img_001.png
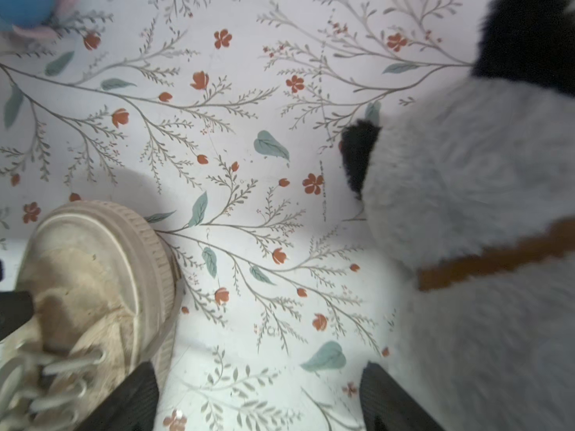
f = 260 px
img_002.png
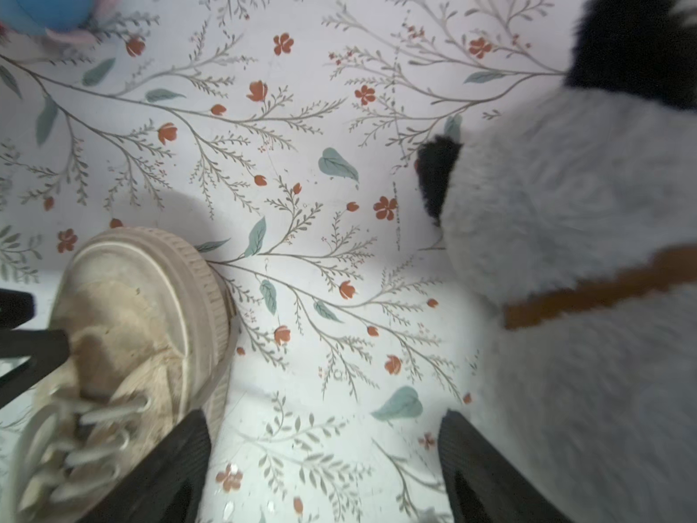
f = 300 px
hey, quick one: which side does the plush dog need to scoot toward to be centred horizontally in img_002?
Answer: left
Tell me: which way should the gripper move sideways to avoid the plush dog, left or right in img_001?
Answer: left
